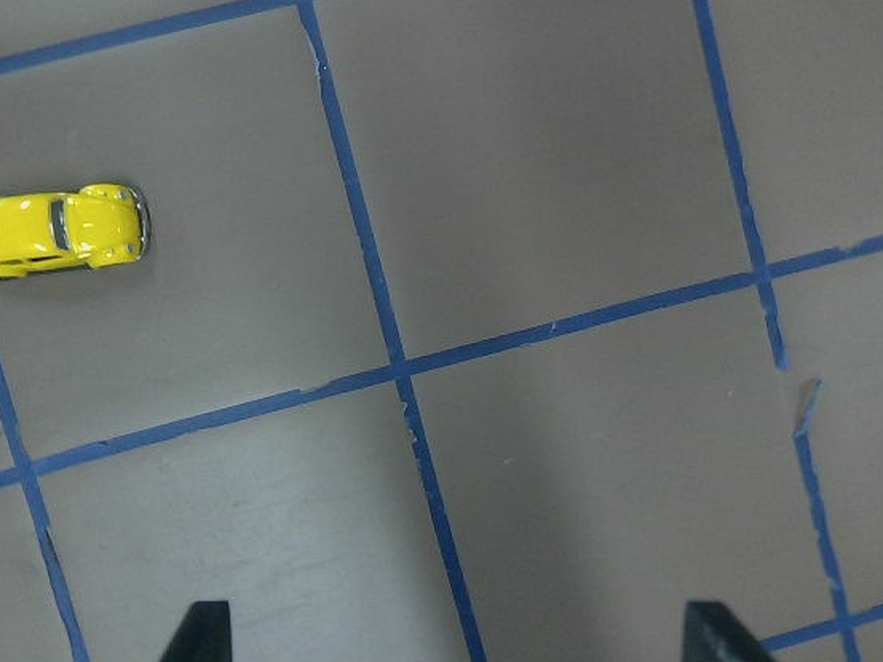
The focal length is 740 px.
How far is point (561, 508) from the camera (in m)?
0.47
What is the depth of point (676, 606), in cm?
47.7
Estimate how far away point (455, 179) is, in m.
0.46
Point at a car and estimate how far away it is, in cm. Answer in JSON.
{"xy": [0, 238], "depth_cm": 42.5}
